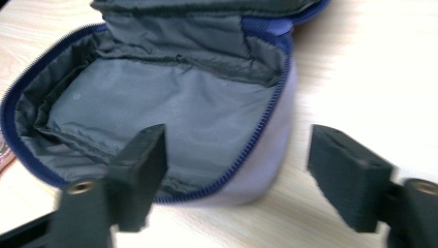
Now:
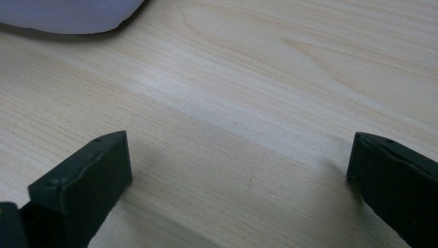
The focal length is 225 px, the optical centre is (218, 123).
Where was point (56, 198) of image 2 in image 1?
on the gripper
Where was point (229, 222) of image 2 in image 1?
out of view
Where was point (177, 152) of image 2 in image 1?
out of view
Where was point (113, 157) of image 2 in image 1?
on the gripper
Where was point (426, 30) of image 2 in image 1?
out of view
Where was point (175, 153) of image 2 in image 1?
out of view
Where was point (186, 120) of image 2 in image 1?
out of view
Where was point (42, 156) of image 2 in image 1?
out of view
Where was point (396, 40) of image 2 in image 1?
out of view
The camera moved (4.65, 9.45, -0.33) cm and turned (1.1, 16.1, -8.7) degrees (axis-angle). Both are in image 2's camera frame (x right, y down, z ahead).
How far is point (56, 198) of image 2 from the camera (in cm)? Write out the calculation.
In image 1: it moves with the camera, so can't triangulate
Estimated depth ≈ 5.1 cm
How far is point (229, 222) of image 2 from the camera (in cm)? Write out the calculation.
In image 1: out of view, so can't triangulate
Estimated depth ≈ 8.8 cm
